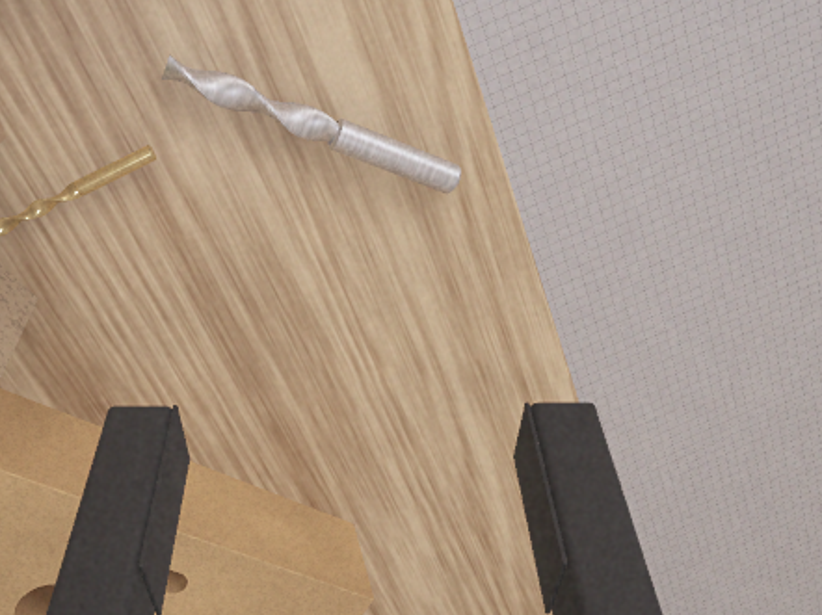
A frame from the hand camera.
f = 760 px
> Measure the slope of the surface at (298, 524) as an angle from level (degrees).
90
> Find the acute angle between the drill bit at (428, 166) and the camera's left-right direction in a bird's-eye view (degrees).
25
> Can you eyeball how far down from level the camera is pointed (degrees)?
61
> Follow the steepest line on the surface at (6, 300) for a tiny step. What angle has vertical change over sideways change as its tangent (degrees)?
90
